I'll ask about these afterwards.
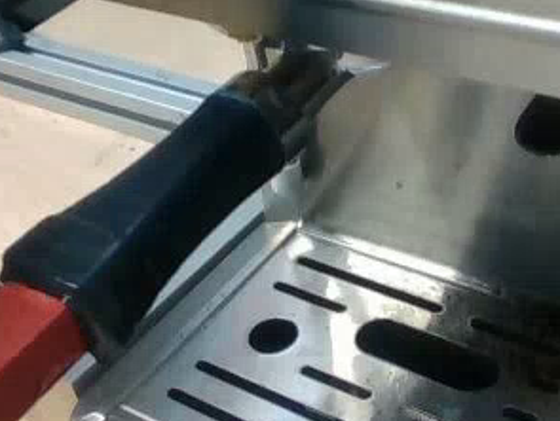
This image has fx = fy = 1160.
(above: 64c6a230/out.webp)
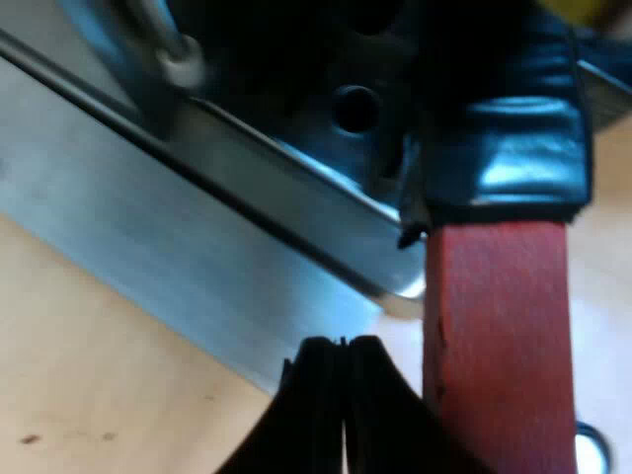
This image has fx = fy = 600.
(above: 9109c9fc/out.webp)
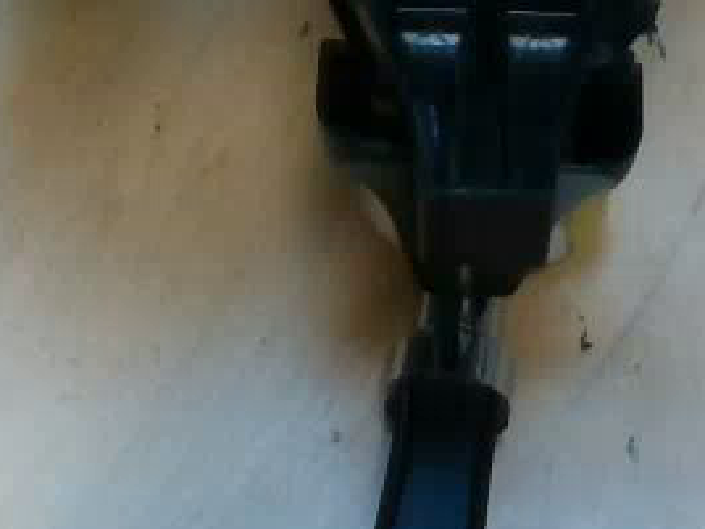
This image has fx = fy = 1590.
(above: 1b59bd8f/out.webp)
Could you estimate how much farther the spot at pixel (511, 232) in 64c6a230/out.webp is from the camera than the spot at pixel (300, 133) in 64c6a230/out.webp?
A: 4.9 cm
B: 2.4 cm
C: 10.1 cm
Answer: C
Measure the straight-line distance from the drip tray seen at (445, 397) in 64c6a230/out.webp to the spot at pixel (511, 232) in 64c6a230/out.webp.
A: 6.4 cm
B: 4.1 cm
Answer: A
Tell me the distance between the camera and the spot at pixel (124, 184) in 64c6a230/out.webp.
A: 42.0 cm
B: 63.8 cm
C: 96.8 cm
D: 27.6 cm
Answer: D
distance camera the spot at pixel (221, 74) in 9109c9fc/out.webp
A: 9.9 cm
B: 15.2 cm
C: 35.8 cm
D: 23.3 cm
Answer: D
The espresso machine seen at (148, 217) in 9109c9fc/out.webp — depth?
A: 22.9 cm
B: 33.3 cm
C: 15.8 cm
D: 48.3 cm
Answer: A
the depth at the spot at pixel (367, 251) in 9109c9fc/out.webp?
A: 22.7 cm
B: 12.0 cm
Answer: A
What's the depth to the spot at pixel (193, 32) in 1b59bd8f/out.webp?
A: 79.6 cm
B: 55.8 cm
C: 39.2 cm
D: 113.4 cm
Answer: C
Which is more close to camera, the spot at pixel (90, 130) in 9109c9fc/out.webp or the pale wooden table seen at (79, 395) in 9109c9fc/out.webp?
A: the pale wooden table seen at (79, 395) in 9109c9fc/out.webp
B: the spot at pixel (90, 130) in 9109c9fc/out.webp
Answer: B
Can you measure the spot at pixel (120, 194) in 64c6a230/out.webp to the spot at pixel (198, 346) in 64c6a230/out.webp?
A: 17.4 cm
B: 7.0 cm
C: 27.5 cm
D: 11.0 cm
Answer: A
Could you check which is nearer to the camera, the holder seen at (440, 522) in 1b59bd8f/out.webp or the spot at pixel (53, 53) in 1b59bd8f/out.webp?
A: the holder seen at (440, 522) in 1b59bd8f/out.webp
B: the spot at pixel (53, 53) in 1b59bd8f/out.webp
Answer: A
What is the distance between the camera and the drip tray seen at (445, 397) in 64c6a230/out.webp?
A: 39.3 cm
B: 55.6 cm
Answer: A
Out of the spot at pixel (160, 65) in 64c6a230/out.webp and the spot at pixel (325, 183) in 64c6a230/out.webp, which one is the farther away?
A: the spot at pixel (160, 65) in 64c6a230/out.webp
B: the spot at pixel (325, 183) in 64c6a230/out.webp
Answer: A
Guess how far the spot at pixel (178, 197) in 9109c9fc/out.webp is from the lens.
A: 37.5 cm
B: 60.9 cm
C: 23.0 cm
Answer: C
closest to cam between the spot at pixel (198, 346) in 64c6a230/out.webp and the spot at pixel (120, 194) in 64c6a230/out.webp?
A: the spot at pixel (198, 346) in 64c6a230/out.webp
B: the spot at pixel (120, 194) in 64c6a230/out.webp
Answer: B
